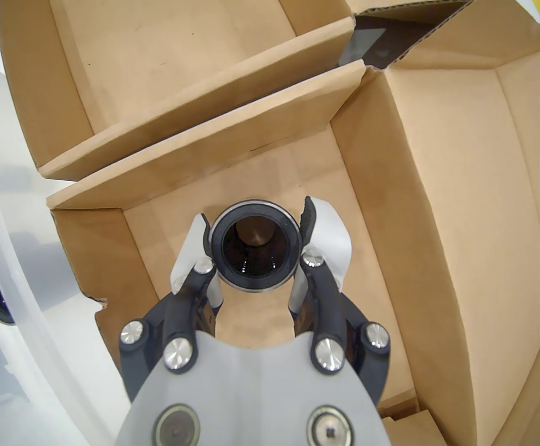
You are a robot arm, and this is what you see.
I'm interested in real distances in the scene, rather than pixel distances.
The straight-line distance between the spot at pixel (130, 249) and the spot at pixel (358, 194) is 0.207 m.
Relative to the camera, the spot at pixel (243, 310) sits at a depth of 0.187 m.
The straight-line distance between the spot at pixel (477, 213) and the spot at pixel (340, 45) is 0.131 m.
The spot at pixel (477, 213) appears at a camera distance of 0.114 m.
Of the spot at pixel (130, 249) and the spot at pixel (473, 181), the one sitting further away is the spot at pixel (130, 249).
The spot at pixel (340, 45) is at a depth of 0.116 m.
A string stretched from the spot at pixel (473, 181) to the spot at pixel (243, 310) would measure 0.198 m.
